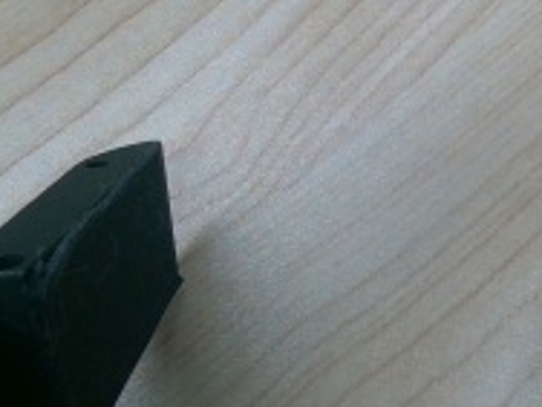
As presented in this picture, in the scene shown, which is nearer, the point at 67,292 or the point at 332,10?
the point at 67,292

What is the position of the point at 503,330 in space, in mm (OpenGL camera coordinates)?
(37, -20, -95)

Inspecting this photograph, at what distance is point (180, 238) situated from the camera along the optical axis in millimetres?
110

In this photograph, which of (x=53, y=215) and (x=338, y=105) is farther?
(x=338, y=105)

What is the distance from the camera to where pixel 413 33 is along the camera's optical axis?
0.392ft

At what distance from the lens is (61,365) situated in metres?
0.07

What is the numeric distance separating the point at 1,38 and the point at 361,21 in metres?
0.07

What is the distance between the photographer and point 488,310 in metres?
0.10

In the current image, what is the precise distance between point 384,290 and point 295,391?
21mm

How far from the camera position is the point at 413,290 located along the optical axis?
3.94 inches

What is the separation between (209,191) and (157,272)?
0.080ft

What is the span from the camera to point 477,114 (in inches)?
4.36

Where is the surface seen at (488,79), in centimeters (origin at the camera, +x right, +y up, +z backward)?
(4.1, 2.3, -11.3)

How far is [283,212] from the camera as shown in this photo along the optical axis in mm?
109

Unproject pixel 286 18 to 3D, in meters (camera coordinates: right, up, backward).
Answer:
(0.004, 0.036, -0.125)

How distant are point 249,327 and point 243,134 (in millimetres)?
35

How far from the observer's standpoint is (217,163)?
114mm

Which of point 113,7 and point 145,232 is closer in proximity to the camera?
point 145,232

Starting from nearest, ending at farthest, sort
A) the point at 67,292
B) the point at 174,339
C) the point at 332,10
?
the point at 67,292
the point at 174,339
the point at 332,10

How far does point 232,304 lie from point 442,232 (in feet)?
0.12

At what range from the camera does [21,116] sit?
12.3 cm

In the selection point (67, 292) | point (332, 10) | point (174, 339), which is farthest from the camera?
point (332, 10)
